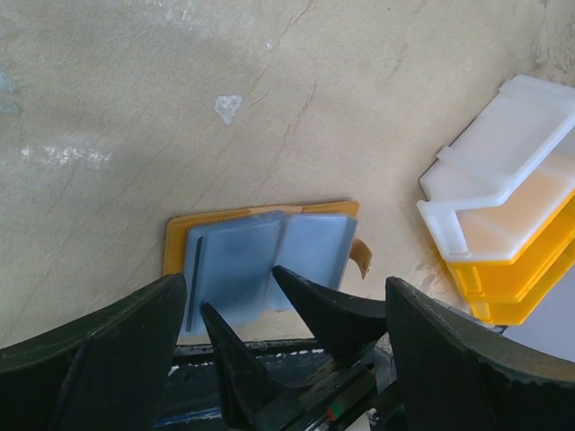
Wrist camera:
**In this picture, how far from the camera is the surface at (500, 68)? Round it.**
35 centimetres.

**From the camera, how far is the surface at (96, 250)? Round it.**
22 centimetres.

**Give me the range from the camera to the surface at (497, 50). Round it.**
34 centimetres.

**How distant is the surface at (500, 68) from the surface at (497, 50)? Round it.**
2 centimetres.

